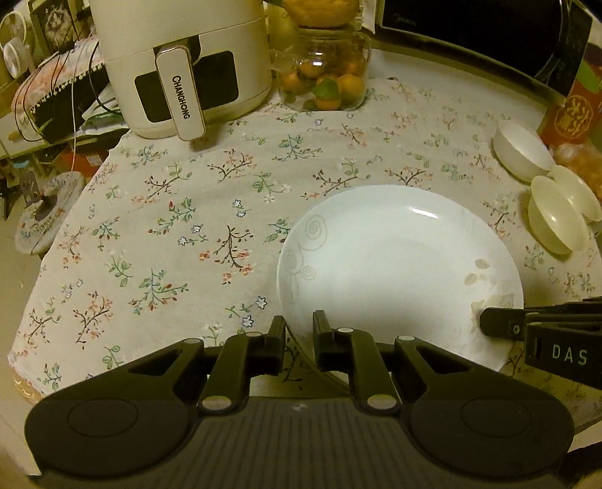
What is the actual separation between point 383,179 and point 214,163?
0.19 m

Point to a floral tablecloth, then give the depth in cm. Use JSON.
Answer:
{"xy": [158, 225], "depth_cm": 26.1}

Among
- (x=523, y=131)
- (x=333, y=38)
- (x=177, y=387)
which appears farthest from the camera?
(x=523, y=131)

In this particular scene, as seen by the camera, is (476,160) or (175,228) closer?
(175,228)

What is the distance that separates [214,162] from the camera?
304 millimetres

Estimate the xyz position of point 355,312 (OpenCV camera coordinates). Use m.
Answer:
(0.039, 0.039, 0.185)

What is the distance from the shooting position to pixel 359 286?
0.637 feet

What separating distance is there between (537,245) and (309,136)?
32.0cm

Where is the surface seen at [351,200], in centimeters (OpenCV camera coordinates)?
(4.1, -4.3, 21.3)

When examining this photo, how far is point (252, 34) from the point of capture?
0.27 meters

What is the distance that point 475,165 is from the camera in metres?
0.32

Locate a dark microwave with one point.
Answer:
(489, 34)

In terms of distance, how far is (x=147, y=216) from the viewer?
0.27 metres

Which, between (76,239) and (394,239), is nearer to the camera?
(394,239)

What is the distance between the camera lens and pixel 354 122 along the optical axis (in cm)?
34.8

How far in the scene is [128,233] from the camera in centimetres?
25.6

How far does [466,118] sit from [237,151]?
406 millimetres

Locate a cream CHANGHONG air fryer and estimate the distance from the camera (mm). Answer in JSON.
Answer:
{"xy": [180, 63], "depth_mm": 215}

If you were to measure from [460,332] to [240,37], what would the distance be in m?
0.38

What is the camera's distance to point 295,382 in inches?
7.21
